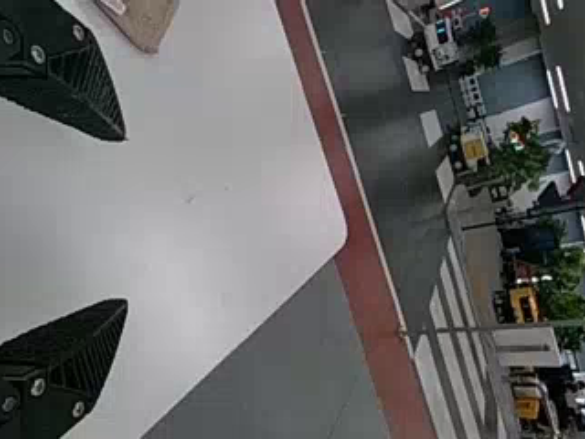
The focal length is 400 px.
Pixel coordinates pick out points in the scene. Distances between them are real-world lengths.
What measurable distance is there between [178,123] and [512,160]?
9203mm

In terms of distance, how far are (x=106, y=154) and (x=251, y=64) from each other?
265mm

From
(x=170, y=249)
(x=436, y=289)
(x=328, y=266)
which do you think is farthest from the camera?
(x=436, y=289)

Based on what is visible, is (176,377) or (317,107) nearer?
(176,377)

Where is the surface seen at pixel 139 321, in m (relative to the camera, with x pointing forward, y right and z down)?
(0.279, -0.110, 0.073)

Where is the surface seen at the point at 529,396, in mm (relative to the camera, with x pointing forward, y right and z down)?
(7620, 4436, 3317)

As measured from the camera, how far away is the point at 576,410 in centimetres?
878.6

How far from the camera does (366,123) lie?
12.350 ft

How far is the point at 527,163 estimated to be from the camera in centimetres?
810.9

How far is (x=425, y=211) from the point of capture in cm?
512.9

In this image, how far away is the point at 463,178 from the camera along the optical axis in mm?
8277

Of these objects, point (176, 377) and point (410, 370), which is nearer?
point (176, 377)

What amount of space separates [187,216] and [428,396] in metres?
3.821

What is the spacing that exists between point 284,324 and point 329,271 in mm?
631

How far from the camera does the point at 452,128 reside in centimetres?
987.1

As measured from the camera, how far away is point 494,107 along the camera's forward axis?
13.425 meters

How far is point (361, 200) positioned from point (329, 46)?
4.356 feet

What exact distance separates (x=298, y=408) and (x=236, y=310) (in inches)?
65.41

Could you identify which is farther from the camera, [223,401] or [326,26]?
[326,26]

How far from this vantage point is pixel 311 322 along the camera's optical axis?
6.855 ft

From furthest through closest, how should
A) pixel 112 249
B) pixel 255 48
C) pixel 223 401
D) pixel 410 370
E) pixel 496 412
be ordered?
1. pixel 496 412
2. pixel 410 370
3. pixel 223 401
4. pixel 255 48
5. pixel 112 249

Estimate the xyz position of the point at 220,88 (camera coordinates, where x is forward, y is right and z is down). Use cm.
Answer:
(42.1, -7.8, -14.0)

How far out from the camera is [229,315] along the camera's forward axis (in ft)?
1.174
